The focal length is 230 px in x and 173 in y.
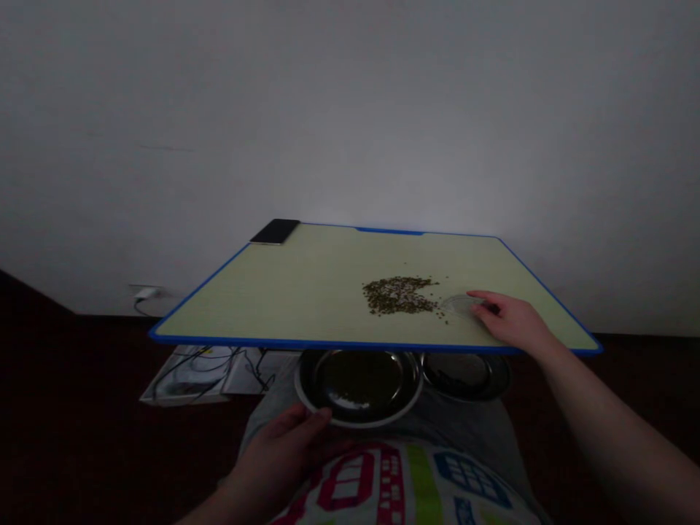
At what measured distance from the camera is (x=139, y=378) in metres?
1.044

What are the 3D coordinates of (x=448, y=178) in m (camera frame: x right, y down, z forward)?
(0.266, -0.302, 0.596)

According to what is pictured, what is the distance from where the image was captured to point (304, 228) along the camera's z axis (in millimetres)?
621

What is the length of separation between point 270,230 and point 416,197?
397 millimetres

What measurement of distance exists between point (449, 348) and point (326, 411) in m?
0.183

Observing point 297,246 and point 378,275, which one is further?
point 297,246

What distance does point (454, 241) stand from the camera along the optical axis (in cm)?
58.1

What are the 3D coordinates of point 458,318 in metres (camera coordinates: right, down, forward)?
(0.175, 0.119, 0.349)

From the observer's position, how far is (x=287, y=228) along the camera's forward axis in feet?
2.054

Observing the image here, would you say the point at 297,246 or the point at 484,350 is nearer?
the point at 484,350

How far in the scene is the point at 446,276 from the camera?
45.3 centimetres

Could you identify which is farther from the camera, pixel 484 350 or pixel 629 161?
pixel 629 161

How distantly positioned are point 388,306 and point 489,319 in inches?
5.99

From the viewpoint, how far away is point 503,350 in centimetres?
29.5

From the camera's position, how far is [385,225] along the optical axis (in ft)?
2.103

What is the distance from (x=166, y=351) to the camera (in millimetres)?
1066

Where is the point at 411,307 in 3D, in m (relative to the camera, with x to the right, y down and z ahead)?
(0.103, 0.099, 0.372)

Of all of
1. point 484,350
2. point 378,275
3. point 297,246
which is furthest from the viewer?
point 297,246

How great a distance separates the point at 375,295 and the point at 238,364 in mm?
756

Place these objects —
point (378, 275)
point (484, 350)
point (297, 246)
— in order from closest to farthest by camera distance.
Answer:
point (484, 350) < point (378, 275) < point (297, 246)

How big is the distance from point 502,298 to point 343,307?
0.244 m

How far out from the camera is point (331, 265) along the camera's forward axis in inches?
19.06

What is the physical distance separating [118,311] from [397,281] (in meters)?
1.034
